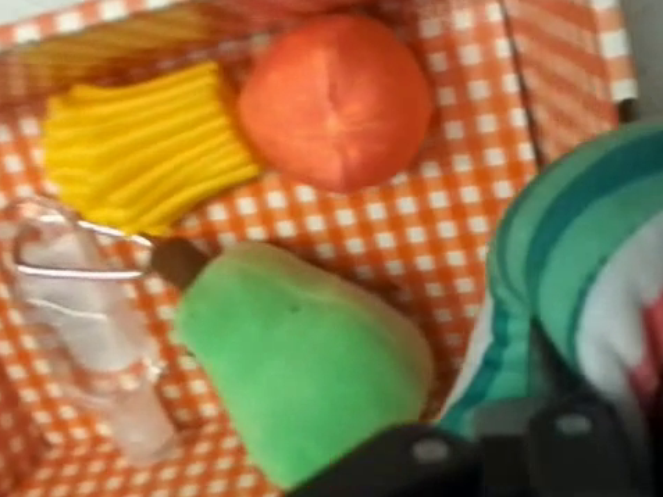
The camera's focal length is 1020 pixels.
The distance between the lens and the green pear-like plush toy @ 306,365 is 294mm.
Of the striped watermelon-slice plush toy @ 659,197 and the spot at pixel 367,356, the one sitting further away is the spot at pixel 367,356.
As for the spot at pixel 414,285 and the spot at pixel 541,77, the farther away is the spot at pixel 414,285.
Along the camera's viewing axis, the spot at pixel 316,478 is 116mm out.
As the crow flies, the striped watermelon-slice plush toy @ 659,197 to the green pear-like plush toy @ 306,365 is 172mm.
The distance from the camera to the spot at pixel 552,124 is 284mm.
